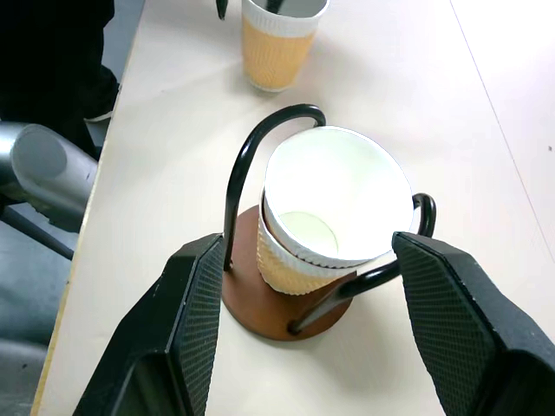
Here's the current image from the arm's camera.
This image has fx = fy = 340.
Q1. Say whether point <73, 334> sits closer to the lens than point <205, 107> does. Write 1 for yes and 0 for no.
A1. 1

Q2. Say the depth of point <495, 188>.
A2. 32.9 centimetres

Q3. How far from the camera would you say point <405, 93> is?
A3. 36.8 centimetres

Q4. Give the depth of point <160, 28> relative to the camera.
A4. 34.7 centimetres

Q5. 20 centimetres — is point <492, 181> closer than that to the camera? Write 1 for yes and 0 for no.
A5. 0

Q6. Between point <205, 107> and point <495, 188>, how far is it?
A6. 28.8 centimetres

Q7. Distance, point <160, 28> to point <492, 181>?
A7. 36.6 centimetres

